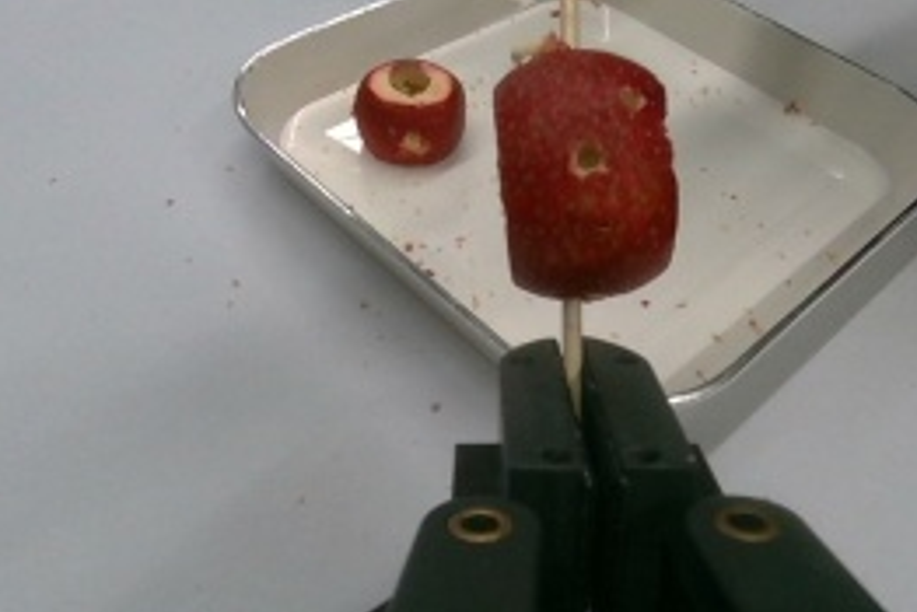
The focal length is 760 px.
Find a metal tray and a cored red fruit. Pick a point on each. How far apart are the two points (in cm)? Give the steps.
Metal tray: at (813, 148), depth ≈ 21.9 cm
Cored red fruit: at (411, 96), depth ≈ 20.0 cm
Difference across the image ≈ 11.5 cm
Depth difference = 21.9 - 20.0 = 1.9 cm
Distance = sqrt(difference across the image^2 + depth difference^2) = sqrt(11.5^2 + 1.9^2) = 11.7 cm
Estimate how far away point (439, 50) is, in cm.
23.7
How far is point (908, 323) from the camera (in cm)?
18.4
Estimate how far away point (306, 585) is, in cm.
13.5
